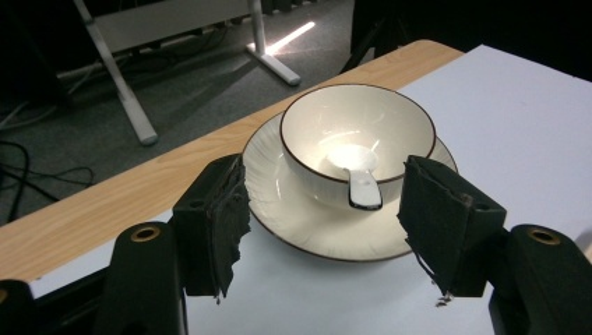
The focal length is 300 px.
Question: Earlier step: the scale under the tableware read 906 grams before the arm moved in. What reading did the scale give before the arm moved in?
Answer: 906 grams

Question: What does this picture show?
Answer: A robot gripper's two dark fingers are open around a cream bowl with a white spoon in it, sitting on a plate on a table.

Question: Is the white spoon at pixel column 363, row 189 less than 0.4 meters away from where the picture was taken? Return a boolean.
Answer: True

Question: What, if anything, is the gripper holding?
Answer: Nothing; its jaws are open

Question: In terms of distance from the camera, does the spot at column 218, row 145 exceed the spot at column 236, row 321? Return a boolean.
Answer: True

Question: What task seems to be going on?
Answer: Possibly picking up or arranging tableware

